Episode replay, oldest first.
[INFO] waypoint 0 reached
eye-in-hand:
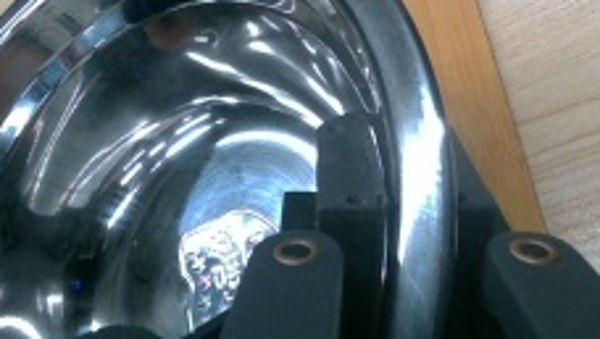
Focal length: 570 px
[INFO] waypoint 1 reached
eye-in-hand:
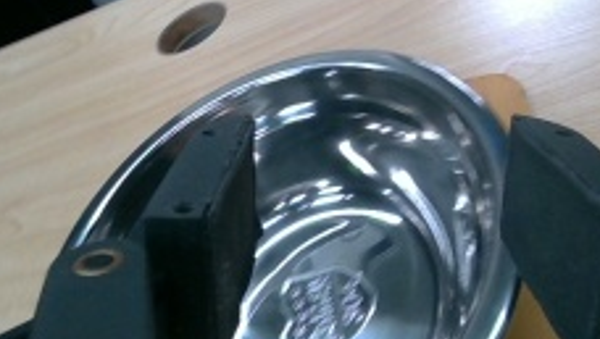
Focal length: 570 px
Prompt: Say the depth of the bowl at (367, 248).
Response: ~177 mm

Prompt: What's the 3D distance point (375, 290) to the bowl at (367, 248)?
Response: ~14 mm

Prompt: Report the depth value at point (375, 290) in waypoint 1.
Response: ~170 mm

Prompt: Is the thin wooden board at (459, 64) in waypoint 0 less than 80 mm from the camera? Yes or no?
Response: no

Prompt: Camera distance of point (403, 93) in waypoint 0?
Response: ~85 mm

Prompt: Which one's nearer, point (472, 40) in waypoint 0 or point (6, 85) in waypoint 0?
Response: point (472, 40) in waypoint 0

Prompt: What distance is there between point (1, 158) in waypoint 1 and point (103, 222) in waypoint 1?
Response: ~200 mm

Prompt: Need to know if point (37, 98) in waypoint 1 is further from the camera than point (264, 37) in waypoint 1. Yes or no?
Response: yes

